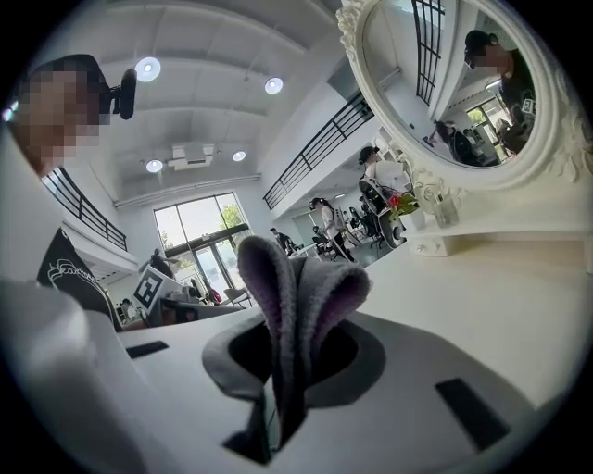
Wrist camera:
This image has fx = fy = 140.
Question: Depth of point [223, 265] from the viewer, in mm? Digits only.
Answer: 4813

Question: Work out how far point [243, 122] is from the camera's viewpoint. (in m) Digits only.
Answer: 3.860

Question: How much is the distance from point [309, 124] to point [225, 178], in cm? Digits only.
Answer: 369.4

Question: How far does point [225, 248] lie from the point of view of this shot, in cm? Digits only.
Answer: 502.3

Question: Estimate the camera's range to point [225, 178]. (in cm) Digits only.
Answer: 506.3

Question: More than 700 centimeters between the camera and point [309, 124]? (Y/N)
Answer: N.

